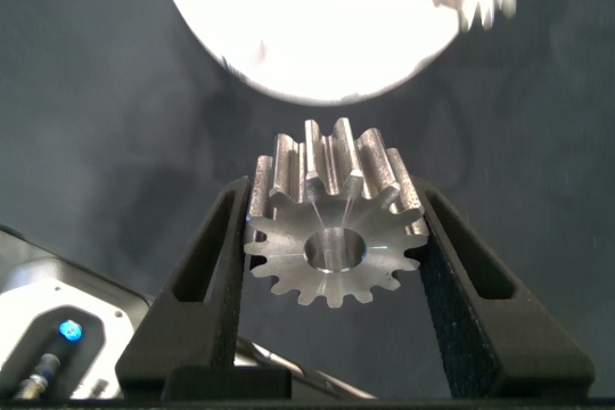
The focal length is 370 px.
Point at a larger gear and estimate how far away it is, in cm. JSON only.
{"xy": [336, 210], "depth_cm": 9.2}
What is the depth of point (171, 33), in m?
0.174
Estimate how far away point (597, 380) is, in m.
0.314
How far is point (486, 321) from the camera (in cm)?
7.1
